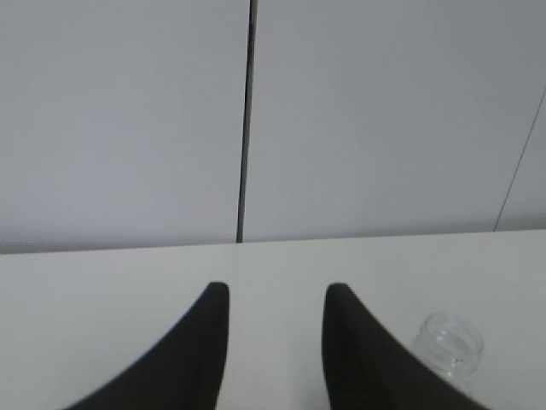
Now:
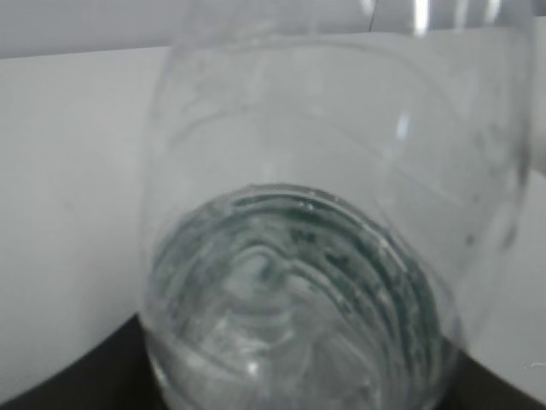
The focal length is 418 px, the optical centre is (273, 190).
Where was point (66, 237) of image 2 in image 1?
[287, 377]
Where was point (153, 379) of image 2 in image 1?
on the gripper
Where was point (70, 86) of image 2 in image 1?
[283, 268]
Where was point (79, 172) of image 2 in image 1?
[291, 334]
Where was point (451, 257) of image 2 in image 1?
out of view
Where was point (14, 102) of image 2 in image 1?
[256, 278]
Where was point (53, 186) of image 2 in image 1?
[279, 342]
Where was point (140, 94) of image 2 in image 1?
[322, 278]
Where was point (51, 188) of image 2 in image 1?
[278, 343]
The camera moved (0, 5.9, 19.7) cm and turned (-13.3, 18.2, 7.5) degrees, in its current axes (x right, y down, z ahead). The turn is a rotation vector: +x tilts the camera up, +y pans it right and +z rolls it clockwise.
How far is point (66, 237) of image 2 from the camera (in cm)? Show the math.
Same point in image 1: (287, 377)
Lens distortion: small
Corrected for the turn = (287, 377) rotated by (13.3, -18.2, -7.5) degrees = (172, 279)
Disparity in x = 172 − 66 = 106 px
Pixels from centre = 172 − 273 = -101 px
Depth = (focal length × move right − pixels from centre × move ahead) / disparity = (418 × 0 − (-101) × 19.7) / 106 = (0 − (-1989.7)) / 106 = 1989.7 / 106 = 18.8 cm
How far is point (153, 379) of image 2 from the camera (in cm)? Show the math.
Same point in image 1: it moves with the camera, so can't triangulate
Depth ≈ 8.7 cm
